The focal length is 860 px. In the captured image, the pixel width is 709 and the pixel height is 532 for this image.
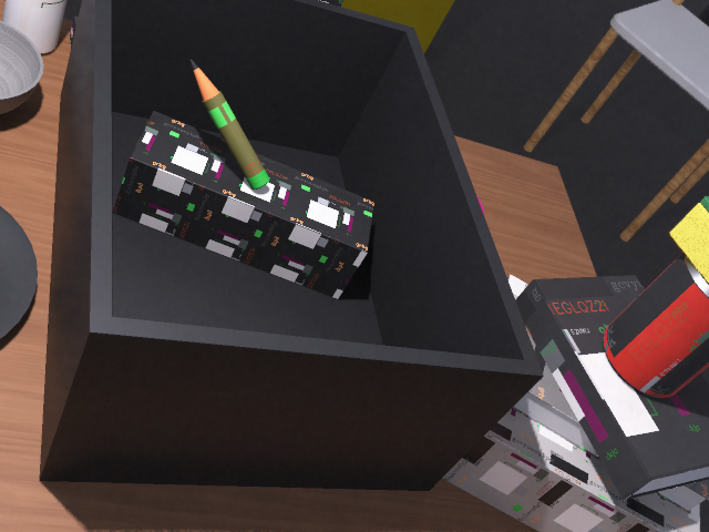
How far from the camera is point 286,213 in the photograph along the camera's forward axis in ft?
2.414

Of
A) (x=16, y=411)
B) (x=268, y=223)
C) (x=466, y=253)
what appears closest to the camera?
(x=16, y=411)

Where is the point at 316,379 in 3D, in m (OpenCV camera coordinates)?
(-0.024, 0.071, 0.536)

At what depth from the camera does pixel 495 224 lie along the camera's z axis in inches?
38.44

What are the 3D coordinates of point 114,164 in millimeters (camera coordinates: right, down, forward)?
(-219, -93, 786)

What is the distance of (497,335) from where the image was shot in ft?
2.029

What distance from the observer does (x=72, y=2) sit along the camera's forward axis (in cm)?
209.5

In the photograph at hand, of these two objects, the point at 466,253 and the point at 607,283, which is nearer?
the point at 466,253

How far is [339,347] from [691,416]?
1.076ft

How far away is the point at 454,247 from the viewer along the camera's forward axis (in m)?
0.688

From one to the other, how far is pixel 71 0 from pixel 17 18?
4.612 ft

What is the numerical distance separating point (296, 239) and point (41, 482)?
0.943ft

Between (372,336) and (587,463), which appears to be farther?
(372,336)

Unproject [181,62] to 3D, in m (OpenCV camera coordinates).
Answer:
(-0.162, -0.189, 0.802)

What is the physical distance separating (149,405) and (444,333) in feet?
0.840

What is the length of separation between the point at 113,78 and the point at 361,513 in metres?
0.454

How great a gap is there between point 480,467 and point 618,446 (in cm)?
11.0

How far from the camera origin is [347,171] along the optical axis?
2.965 ft

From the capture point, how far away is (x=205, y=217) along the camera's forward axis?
739 millimetres

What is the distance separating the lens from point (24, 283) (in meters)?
0.651

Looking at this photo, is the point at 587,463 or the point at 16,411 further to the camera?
the point at 587,463

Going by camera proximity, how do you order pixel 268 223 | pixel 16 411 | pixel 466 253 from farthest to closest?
pixel 268 223 > pixel 466 253 > pixel 16 411

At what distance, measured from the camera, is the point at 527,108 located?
2.700 metres
